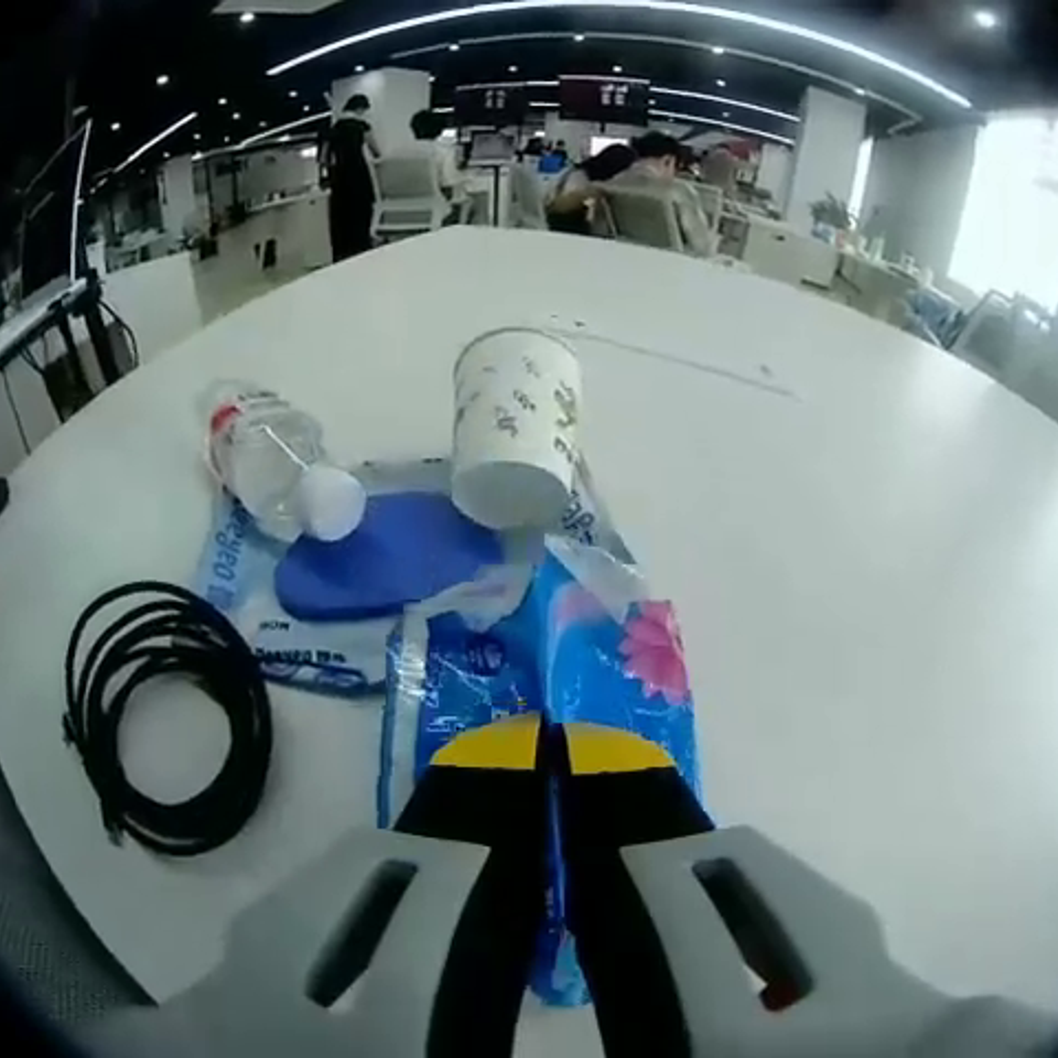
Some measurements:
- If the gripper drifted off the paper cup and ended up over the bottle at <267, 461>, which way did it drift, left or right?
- left
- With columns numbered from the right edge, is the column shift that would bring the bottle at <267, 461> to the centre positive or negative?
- negative
